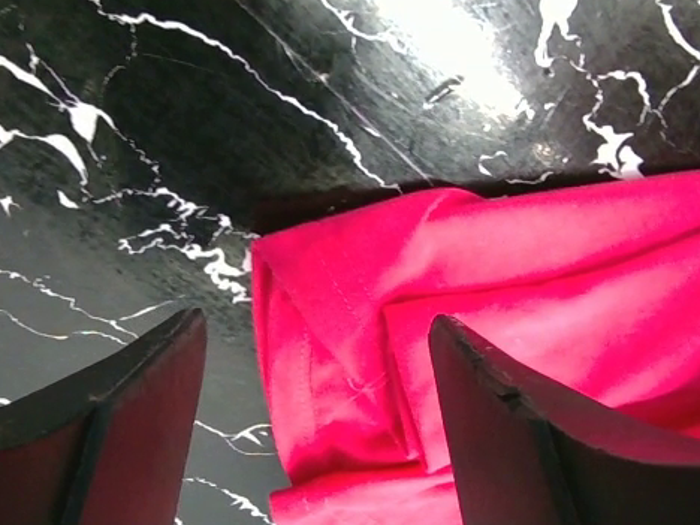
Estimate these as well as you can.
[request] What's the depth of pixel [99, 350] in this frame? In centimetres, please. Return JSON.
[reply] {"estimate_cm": 18}
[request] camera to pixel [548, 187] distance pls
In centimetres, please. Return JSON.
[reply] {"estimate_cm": 18}
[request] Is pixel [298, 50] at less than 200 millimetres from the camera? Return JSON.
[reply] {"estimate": true}
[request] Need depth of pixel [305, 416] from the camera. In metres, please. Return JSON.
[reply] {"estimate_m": 0.19}
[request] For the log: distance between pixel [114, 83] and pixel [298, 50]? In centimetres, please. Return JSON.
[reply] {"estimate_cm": 5}
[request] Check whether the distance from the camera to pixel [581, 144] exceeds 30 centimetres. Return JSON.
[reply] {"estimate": false}
